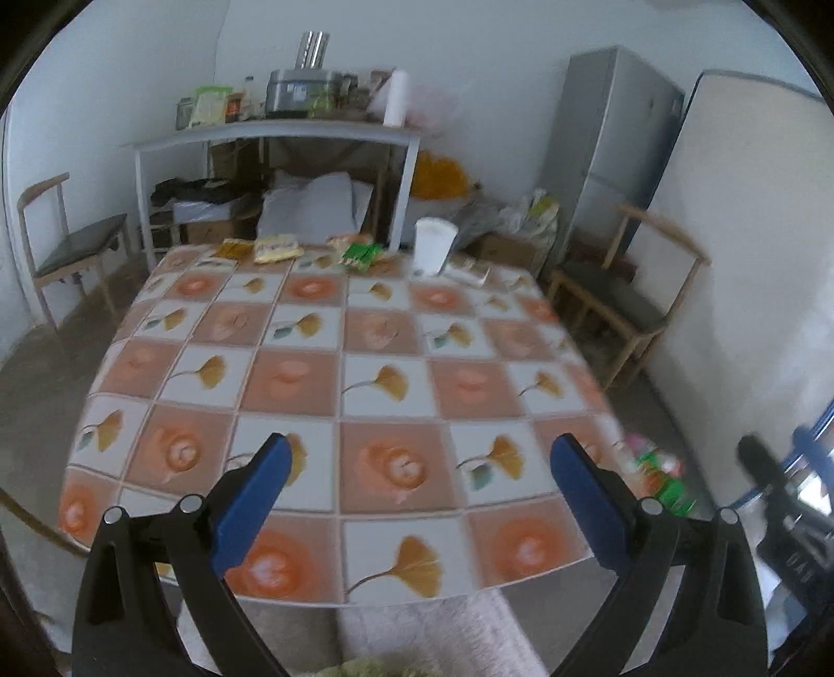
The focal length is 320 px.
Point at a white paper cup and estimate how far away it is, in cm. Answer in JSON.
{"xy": [436, 236], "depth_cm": 52.0}
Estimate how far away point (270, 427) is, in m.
0.267
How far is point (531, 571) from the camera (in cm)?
19.9
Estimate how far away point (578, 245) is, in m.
1.334
